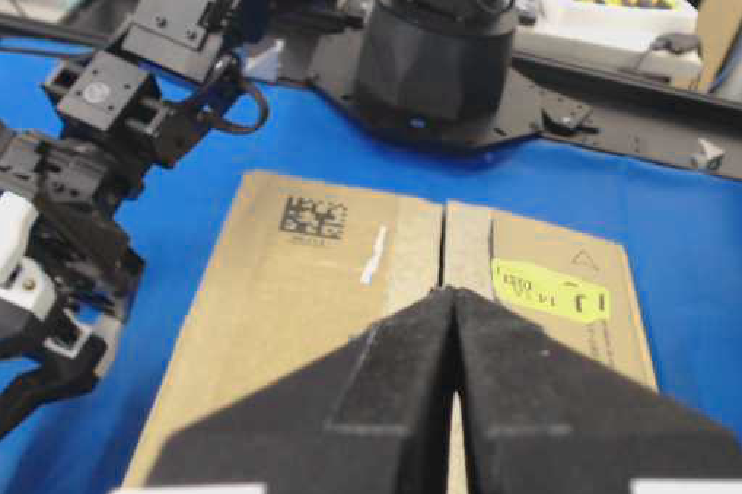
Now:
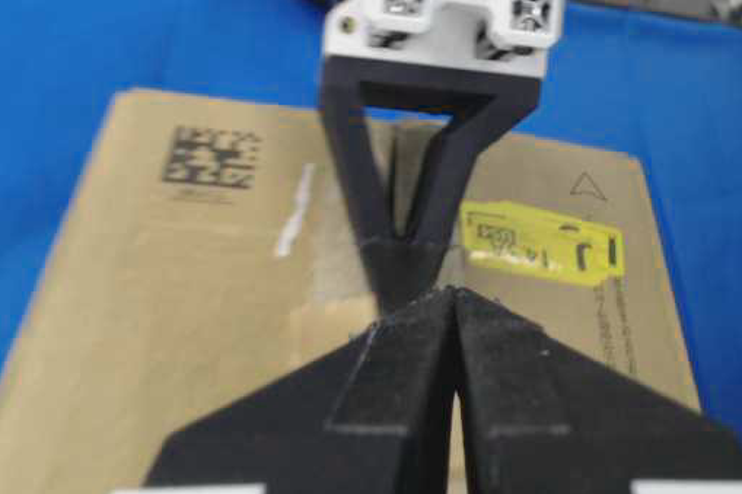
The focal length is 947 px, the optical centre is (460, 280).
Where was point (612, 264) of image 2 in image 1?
[601, 310]
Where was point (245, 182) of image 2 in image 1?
[338, 235]
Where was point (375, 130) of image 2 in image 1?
[429, 209]
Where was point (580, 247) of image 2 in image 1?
[578, 296]
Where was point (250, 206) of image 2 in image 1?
[341, 250]
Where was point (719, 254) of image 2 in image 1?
[690, 342]
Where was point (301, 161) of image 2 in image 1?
[376, 224]
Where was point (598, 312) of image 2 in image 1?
[590, 339]
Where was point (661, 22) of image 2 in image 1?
[649, 167]
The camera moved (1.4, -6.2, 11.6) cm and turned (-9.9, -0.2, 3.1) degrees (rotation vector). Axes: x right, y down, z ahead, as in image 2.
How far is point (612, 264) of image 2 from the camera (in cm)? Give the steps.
Same point in image 1: (601, 310)
Lens distortion: small
Corrected for the turn = (601, 310) rotated by (9.9, 0.2, -3.1) degrees = (603, 138)
Disparity in y = 138 - 264 = -126 px
Pixels from centre = 138 - 280 = -142 px
Depth = (focal length * move down - pixels from centre * move ahead) / disparity = (947 * (-6.2) - (-142) * 11.6) / (-126) = (-5871.4 - (-1647.2)) / (-126) = -4224.2 / (-126) = 33.5 cm
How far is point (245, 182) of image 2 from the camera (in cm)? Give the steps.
Same point in image 1: (338, 235)
Lens distortion: small
Corrected for the turn = (338, 235) rotated by (9.9, 0.2, -3.1) degrees = (332, 75)
Disparity in y = 75 - 182 = -107 px
Pixels from centre = 75 - 280 = -205 px
Depth = (focal length * move down - pixels from centre * move ahead) / disparity = (947 * (-6.2) - (-205) * 11.6) / (-107) = (-5871.4 - (-2378)) / (-107) = -3493.4 / (-107) = 32.6 cm
